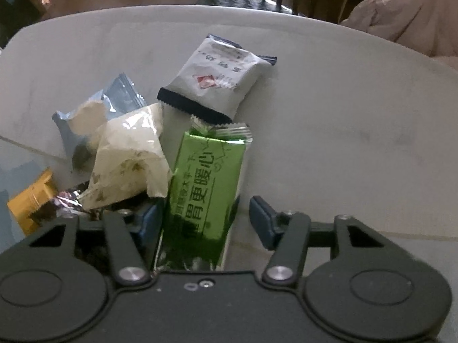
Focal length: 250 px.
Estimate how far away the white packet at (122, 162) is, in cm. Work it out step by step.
Real span: about 5.3 cm
Edge pixels: (115, 118), (128, 198)
Apparent span = sqrt((128 - 115)^2 + (198 - 118)^2) = 81 px
Distance from the camera = focal length * real span / apparent span = 250 * 5.3 / 81 = 16.4 cm
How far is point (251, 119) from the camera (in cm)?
19.5
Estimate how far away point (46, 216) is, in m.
0.150
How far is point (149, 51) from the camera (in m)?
0.233
